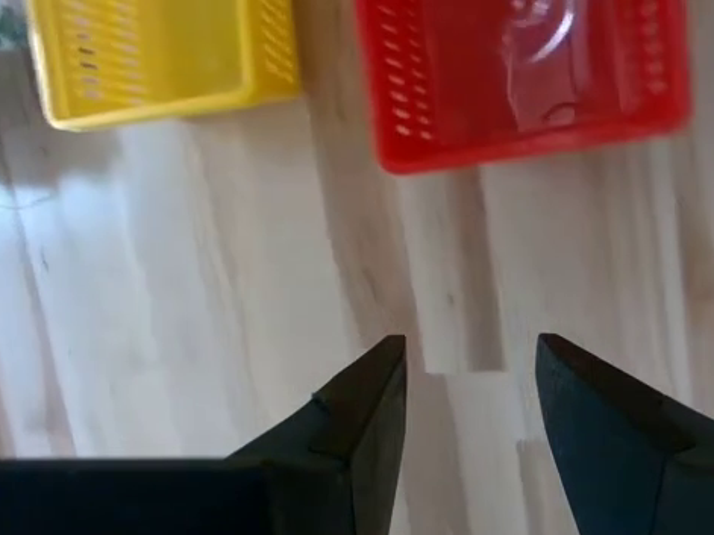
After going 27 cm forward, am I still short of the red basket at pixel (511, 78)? No.
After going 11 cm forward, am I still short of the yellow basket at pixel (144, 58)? Yes.
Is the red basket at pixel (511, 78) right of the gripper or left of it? Right.
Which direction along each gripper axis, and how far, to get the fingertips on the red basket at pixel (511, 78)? 27 mm to the right, 64 mm up and 159 mm forward.
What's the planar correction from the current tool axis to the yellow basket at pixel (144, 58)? 174 mm to the left and 76 mm up.
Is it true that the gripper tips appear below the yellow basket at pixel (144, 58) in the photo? Yes.
